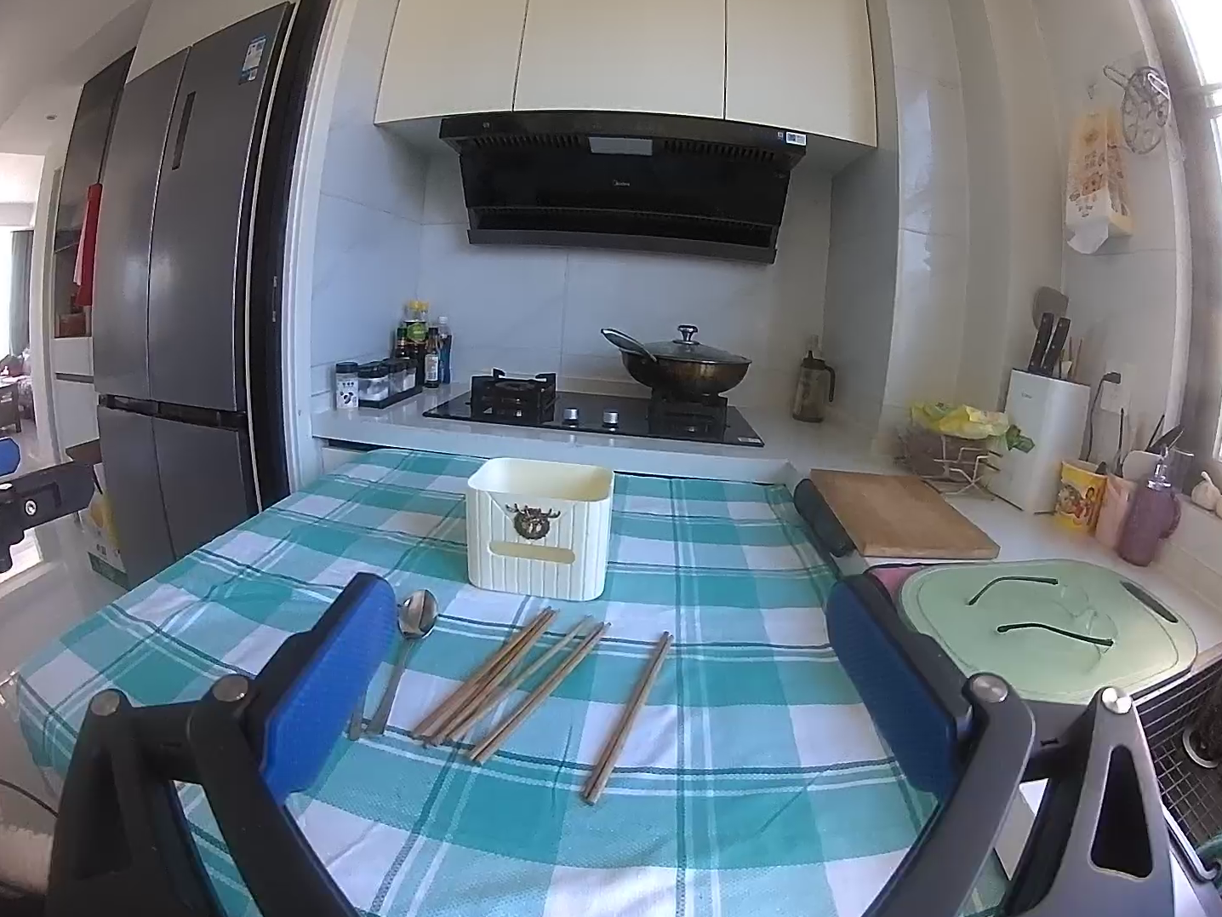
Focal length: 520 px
**Question:** Measure how far the box seen at 539,521 and the teal checked cloth seen at 756,809 are from each other.
A: 14 inches
B: 29 inches
C: 61 inches
**Answer:** A

**Question:** Let's figure out how wide the box seen at 539,521 is.
A: 2 inches
B: 6 inches
C: 3 inches
**Answer:** B

**Question:** Camera-wise, the wooden cutting board or the green lid, which is closer?
A: the green lid
B: the wooden cutting board
**Answer:** A

**Question:** Report the depth value at the fridge.
A: 13 inches
B: 23 inches
C: 39 inches
D: 66 inches
**Answer:** C

